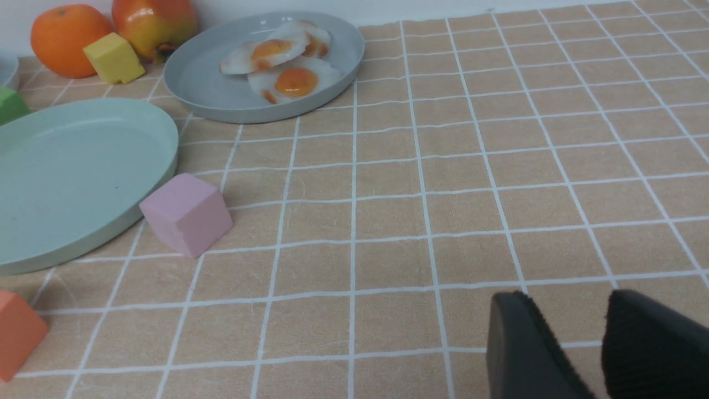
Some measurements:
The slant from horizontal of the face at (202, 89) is 6°.
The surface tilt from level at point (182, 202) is 1°.
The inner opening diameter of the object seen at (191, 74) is 0.176 meters.
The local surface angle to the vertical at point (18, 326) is 0°.
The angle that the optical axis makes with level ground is 42°.
